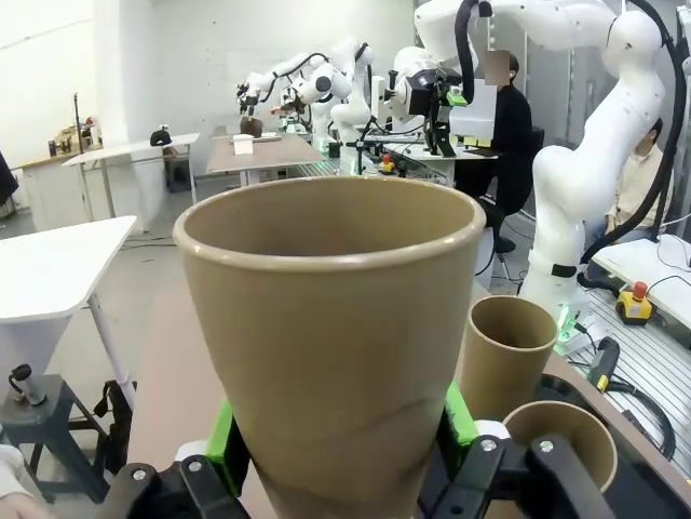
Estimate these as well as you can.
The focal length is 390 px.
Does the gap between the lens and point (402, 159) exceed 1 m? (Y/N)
Y.

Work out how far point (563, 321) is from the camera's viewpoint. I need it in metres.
0.72

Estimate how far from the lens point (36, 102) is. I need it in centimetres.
338

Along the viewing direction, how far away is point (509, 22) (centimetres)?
323

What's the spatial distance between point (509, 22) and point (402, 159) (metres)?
2.55

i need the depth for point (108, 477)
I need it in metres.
1.13

